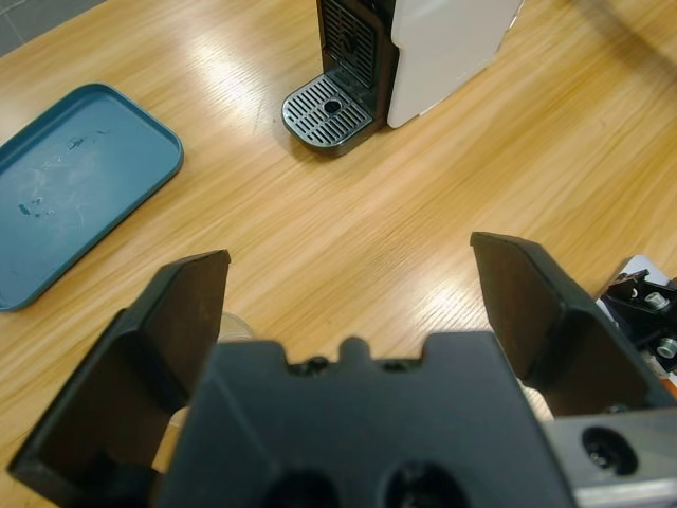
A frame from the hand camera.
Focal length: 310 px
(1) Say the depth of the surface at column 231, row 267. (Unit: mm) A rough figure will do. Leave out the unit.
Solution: 303
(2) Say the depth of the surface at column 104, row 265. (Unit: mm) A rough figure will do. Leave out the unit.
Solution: 298
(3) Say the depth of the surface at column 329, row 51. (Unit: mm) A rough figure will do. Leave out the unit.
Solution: 310
